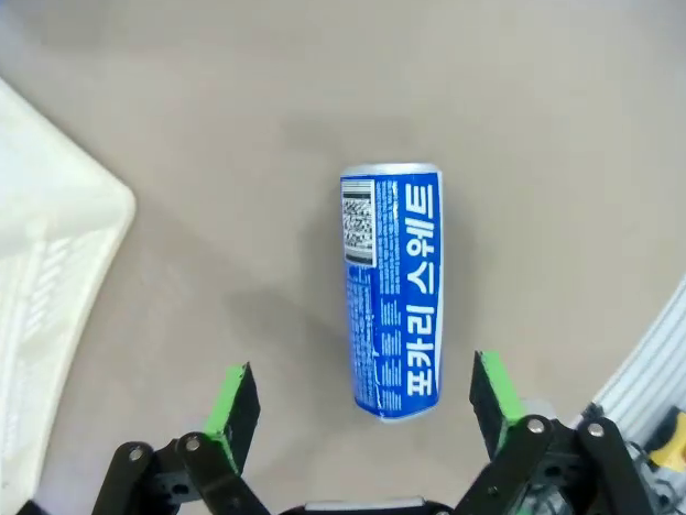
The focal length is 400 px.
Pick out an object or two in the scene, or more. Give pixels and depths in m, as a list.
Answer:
- blue can (392, 291): 0.185 m

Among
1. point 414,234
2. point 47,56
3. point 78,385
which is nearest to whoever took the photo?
point 414,234

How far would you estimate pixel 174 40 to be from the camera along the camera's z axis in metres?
0.208

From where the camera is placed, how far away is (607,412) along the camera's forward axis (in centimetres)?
40.4

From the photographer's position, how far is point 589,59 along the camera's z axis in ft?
0.668

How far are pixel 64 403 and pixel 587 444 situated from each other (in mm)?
358

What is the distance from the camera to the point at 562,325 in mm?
241

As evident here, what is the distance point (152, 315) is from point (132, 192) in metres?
0.082

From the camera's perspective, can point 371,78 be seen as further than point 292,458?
No

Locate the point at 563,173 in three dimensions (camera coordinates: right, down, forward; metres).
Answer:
(0.138, -0.053, 0.220)

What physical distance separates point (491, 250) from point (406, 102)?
0.101 meters

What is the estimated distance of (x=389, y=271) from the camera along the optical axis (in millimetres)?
183

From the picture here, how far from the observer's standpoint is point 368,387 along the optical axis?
201mm

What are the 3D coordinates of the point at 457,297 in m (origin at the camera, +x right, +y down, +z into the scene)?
(0.071, 0.025, 0.238)

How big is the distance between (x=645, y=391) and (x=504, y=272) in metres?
0.382

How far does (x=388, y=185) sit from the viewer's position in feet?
0.574

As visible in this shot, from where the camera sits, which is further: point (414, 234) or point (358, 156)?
point (358, 156)

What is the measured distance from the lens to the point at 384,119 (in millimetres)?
218
